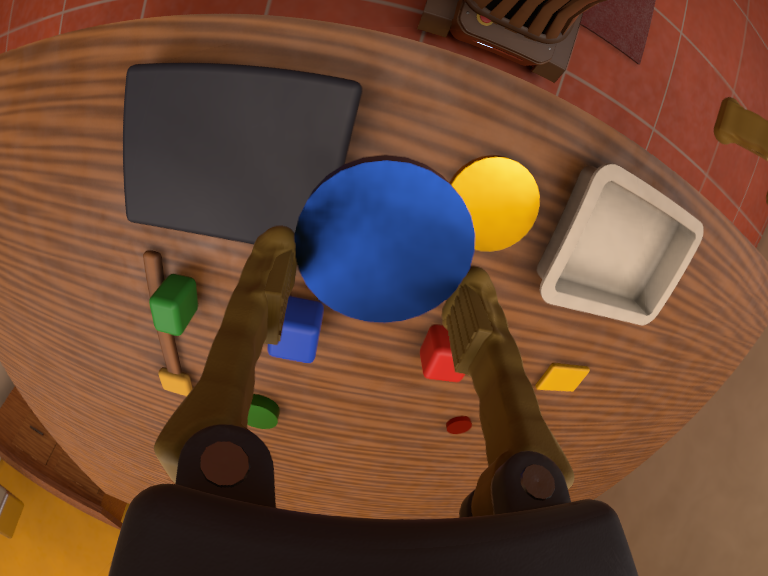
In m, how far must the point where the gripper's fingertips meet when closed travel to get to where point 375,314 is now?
0.015

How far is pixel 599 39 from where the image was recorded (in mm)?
769

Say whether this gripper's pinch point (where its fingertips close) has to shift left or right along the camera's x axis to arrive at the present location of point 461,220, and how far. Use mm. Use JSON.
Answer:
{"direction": "right", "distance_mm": 32}

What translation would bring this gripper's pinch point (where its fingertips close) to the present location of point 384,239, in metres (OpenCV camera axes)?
(0.004, -0.014, -0.017)

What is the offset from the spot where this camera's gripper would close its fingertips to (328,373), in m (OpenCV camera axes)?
(-0.073, 0.122, 0.307)

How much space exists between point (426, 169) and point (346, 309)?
0.065m

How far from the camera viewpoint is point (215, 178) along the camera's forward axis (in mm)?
250

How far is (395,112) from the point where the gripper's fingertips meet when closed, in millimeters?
199

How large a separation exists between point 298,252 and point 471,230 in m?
0.065

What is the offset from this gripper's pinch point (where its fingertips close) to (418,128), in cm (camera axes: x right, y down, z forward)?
(3.5, -13.9, 13.8)

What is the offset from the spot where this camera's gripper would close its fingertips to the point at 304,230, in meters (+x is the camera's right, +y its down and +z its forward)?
(-0.025, -0.017, -0.020)

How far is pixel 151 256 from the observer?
1.044 ft

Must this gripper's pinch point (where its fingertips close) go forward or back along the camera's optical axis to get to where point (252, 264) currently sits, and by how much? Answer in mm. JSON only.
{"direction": "back", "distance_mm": 31}

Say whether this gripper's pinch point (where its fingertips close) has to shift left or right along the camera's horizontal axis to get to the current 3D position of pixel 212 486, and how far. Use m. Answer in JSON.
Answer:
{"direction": "left", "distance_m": 0.025}

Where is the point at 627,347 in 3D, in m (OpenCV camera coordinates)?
(0.410, 0.100, 0.449)

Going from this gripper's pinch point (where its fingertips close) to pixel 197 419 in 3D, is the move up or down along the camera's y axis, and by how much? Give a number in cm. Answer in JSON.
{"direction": "down", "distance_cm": 3.0}

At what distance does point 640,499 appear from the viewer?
1752mm

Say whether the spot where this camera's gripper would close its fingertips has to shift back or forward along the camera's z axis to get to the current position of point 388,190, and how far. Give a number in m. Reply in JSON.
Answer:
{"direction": "back", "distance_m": 0.027}

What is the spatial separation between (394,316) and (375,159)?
65 millimetres

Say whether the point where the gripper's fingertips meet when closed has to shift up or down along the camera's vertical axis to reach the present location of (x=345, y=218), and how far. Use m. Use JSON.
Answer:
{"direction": "up", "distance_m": 0.020}
